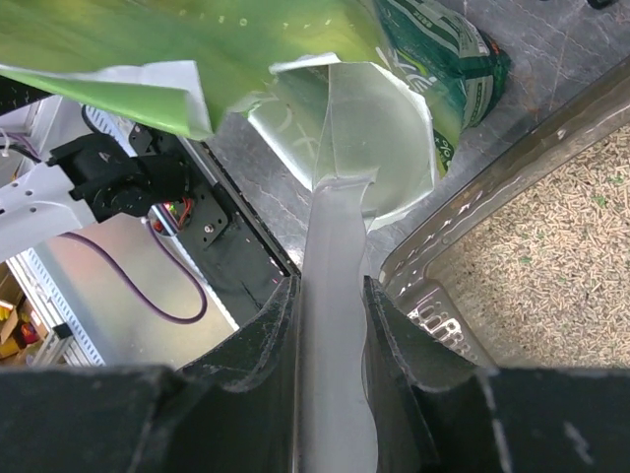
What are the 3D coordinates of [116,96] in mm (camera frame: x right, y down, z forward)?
(-67, -48, 148)

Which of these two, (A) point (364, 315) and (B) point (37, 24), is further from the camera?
(B) point (37, 24)

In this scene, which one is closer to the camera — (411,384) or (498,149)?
(411,384)

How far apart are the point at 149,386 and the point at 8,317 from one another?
3.171 meters

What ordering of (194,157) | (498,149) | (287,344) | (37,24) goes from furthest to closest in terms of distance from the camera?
1. (194,157)
2. (498,149)
3. (37,24)
4. (287,344)

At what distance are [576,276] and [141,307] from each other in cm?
61.8

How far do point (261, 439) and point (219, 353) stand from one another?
2.5 centimetres

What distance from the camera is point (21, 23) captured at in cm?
15.5

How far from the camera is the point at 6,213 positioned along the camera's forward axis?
407 mm

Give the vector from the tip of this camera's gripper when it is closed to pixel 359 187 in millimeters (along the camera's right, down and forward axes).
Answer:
(10, -36, 8)

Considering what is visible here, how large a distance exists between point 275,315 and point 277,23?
119mm

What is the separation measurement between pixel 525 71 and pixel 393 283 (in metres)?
0.206

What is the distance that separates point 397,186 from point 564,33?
26.4 centimetres

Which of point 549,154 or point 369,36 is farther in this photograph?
point 549,154

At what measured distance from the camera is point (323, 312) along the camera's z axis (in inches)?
4.92

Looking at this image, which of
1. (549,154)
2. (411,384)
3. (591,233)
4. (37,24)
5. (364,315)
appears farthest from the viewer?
(591,233)

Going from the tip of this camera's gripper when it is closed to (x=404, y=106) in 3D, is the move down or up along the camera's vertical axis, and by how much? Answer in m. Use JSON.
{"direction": "up", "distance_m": 0.069}

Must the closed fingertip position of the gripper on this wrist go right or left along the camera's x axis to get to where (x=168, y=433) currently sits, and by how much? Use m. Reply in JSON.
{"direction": "left", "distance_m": 0.019}

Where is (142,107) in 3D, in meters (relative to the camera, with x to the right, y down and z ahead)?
(-0.060, -0.045, 0.150)

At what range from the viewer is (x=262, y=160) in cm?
50.3

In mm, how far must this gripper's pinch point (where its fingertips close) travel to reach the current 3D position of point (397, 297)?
217

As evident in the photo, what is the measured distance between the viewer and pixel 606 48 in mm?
305

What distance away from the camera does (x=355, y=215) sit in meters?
0.150

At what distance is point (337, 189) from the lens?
0.156 meters

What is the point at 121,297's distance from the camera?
0.722 m

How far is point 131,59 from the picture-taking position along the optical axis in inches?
5.89

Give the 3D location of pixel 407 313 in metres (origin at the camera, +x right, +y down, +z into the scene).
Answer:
(0.079, 0.066, 0.357)
